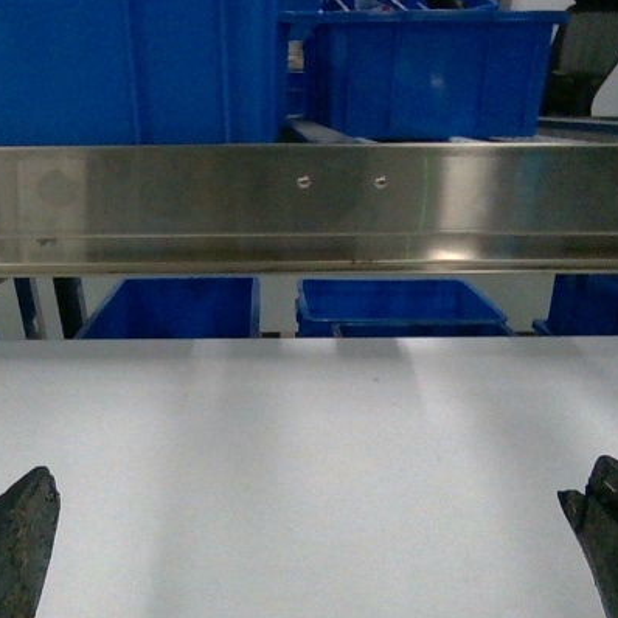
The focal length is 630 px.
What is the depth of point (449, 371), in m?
0.527
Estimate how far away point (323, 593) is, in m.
0.338
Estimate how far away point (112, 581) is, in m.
0.345
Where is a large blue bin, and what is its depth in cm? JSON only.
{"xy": [406, 73], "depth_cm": 89.7}
